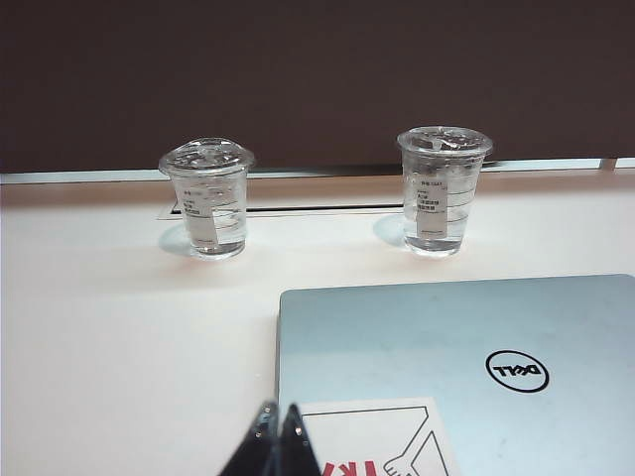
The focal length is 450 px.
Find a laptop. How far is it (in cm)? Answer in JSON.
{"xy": [523, 362], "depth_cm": 32.0}
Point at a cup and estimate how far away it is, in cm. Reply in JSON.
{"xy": [442, 156], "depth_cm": 44.1}
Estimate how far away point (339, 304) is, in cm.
38.5
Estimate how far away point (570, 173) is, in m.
0.75
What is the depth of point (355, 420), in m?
0.28
